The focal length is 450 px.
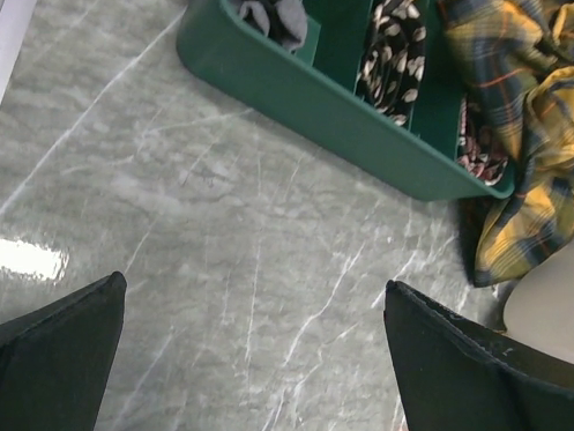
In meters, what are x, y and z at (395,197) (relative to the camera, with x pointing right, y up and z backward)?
(0.103, 0.017, -0.438)

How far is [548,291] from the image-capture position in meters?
0.47

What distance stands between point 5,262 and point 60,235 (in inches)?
1.29

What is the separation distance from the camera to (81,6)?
290 millimetres

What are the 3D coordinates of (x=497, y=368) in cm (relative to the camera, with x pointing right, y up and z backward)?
(3.6, -2.6, -7.8)

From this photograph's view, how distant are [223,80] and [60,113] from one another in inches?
4.37

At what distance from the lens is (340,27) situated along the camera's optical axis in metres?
0.37

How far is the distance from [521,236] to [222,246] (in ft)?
1.09

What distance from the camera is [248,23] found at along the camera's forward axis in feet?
0.93

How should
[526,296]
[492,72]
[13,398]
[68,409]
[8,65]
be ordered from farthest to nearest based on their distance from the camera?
[526,296], [492,72], [8,65], [68,409], [13,398]

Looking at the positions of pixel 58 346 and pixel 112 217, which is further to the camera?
pixel 112 217

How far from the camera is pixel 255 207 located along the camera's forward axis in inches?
13.57

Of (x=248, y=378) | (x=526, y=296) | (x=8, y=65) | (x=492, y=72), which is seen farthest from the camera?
(x=526, y=296)

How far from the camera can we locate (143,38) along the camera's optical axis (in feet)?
1.02

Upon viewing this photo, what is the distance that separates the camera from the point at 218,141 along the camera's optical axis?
0.34m

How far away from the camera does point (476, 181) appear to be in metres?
0.37

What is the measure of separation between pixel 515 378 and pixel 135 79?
0.29 m

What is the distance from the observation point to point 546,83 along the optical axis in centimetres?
39.8

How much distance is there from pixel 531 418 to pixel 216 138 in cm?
29.5

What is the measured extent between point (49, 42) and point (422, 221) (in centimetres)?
35.2

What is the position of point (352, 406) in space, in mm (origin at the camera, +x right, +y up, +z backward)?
(55, -159, -372)

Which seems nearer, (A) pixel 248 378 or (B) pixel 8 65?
(B) pixel 8 65
